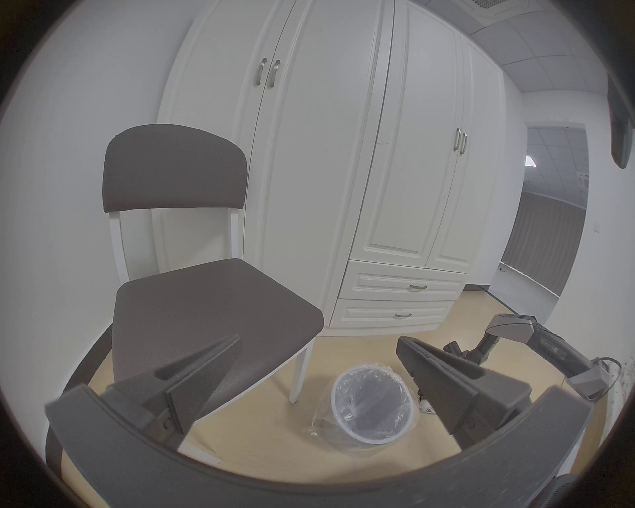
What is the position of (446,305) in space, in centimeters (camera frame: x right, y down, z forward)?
(80.0, 31.5, 87.4)

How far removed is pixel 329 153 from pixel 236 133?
1.022 feet

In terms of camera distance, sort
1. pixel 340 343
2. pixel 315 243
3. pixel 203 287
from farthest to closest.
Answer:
1. pixel 340 343
2. pixel 315 243
3. pixel 203 287

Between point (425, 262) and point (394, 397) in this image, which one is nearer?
point (394, 397)

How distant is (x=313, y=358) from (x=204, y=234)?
68.3cm

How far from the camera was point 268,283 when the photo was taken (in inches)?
16.68

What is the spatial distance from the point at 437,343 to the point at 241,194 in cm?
127.5

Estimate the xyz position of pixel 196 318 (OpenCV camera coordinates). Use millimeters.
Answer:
(-215, 115, 258)

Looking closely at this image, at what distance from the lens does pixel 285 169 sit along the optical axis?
0.514m

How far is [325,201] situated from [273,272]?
327 mm

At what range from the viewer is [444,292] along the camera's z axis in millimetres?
815

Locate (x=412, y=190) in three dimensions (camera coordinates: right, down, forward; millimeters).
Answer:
(370, -248, 589)

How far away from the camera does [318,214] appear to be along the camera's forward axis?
23.06 inches

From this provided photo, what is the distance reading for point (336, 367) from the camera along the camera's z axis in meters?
0.669

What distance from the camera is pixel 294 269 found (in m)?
0.654

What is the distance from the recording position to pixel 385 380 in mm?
420

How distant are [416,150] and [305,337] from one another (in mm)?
711

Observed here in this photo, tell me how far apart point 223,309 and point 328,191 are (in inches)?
18.40

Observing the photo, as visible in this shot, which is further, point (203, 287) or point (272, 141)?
point (272, 141)

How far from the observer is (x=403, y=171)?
0.556 meters

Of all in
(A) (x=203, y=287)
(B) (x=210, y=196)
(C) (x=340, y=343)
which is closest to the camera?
(A) (x=203, y=287)

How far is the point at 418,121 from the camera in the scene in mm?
483

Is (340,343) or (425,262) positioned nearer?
(425,262)
